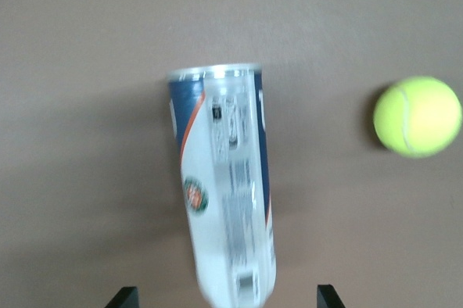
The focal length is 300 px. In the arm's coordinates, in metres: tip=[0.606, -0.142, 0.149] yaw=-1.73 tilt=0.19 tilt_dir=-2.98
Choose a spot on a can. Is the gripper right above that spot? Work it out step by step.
Can: at (217, 100)
Going straight down, the gripper lands at: (227, 225)
Error right in the picture ≈ -0.003 m
Error up in the picture ≈ 0.097 m
Picture right, in the arm's axes = (cos(yaw), sin(yaw)) = (cos(-1.73), sin(-1.73)) = (-0.159, -0.987)
Picture up, in the arm's axes = (-sin(yaw), cos(yaw)) = (0.987, -0.159)
Move = error right × picture right + error up × picture up = -0.003 × (-0.159, -0.987) + 0.097 × (0.987, -0.159) = (0.096, -0.012) m
New position = tip + move = (0.606, -0.142) + (0.096, -0.012) = (0.702, -0.154) m
Length of the move = √(0.096² + (-0.012)²) = 0.097 m
Lined up (within 0.02 m)? 0.097 ≥ 0.02, so no
